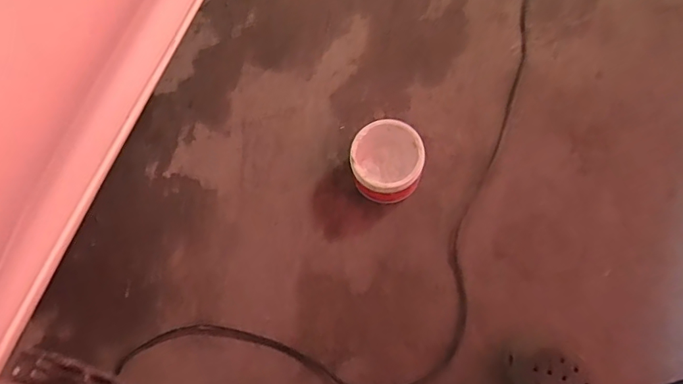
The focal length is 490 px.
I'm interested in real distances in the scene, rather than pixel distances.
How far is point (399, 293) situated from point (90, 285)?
1.549ft

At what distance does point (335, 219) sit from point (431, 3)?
1.320 feet

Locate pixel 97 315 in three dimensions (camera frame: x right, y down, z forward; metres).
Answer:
(-0.369, 0.186, 0.736)

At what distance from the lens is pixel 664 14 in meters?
0.624

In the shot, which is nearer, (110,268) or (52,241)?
(52,241)

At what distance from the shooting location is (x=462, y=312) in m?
0.687

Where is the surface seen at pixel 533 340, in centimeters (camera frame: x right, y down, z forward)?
(25.0, 19.3, 63.6)

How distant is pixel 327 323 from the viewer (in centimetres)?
71.1

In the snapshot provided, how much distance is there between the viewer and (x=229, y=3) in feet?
2.821

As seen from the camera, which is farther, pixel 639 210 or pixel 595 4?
pixel 595 4

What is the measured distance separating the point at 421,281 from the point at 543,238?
0.614 ft

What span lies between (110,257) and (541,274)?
649 mm

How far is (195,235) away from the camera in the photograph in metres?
0.766

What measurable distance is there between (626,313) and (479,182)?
26.6 cm

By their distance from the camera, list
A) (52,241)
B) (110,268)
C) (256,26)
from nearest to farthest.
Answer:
(52,241)
(110,268)
(256,26)

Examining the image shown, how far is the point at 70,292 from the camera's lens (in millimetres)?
746

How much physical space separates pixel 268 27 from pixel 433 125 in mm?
333

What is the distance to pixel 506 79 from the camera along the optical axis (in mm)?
785

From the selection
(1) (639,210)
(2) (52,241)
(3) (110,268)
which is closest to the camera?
(2) (52,241)

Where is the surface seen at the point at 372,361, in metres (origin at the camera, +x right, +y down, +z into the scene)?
(0.044, 0.240, 0.688)

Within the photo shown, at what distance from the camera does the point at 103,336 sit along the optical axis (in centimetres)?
72.8

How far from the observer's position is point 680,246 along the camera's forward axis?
0.646m
